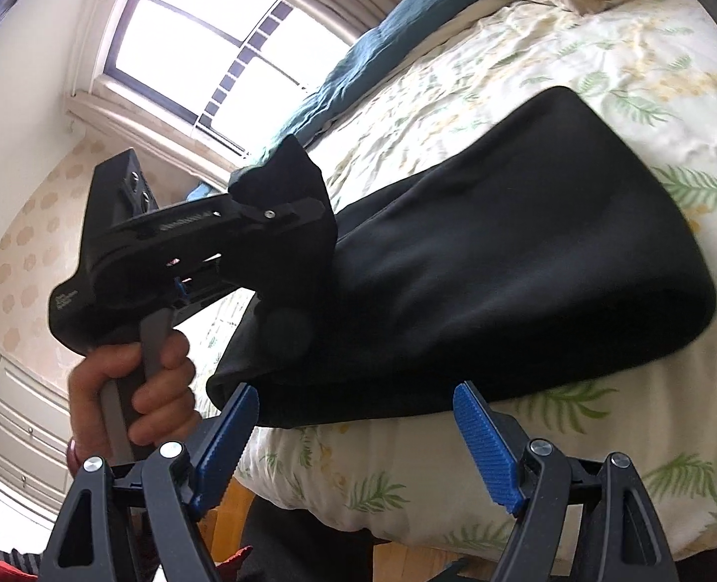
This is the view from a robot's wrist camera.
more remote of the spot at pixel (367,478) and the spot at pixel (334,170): the spot at pixel (334,170)
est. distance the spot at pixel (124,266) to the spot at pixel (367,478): 179 millimeters
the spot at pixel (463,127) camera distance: 267 millimeters
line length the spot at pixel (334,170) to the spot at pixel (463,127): 286 millimeters
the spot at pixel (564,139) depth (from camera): 112 millimeters
